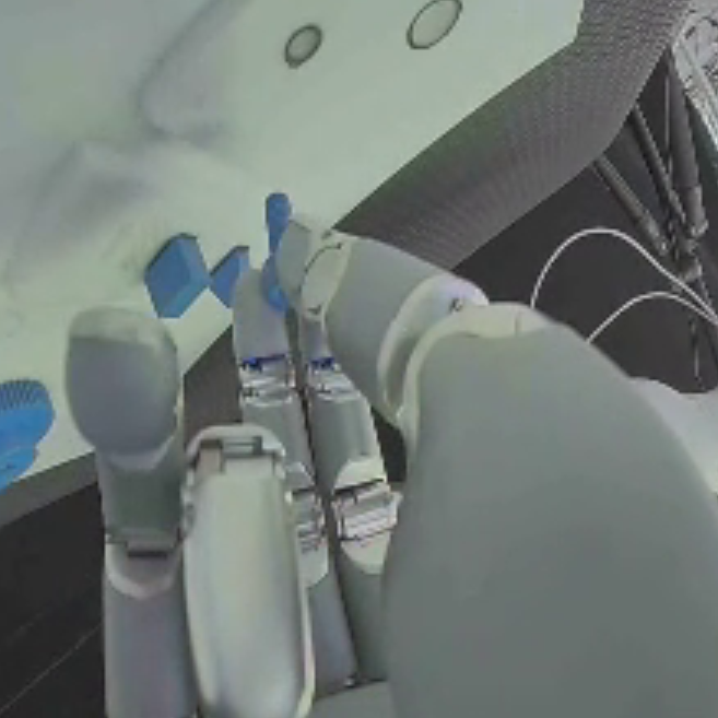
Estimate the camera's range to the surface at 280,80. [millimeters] 133 mm.
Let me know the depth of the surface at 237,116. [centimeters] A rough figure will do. 14 cm.
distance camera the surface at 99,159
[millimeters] 115 mm.
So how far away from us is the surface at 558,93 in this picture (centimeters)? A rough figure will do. 28 cm.
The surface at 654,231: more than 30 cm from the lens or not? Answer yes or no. Yes.
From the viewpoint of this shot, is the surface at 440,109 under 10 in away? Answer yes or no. Yes.
